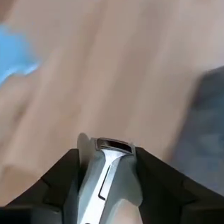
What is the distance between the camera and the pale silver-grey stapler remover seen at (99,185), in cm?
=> 9.9 centimetres
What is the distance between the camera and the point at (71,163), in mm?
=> 86 millimetres
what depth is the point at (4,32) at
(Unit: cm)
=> 15.4 centimetres
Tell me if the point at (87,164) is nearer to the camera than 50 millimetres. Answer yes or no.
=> No
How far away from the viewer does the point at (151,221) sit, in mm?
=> 80 millimetres
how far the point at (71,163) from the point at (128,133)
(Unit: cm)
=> 13.9 centimetres
